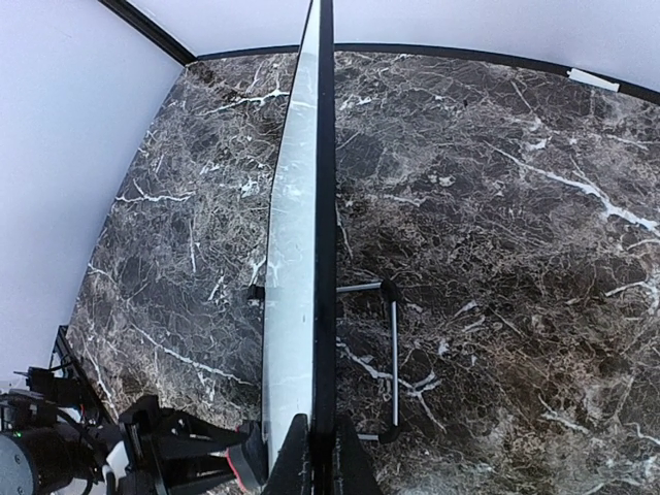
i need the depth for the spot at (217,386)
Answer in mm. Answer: The spot at (217,386) sits 409 mm from the camera.
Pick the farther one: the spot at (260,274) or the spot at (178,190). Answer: Checking the spot at (260,274) against the spot at (178,190), the farther from the camera turns out to be the spot at (178,190).
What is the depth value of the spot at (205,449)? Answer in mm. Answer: Looking through the camera, the spot at (205,449) is about 236 mm away.
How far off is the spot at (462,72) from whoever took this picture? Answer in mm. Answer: The photo places the spot at (462,72) at a depth of 362 mm.
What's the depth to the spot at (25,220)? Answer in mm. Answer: The spot at (25,220) lies at roughly 561 mm from the camera.
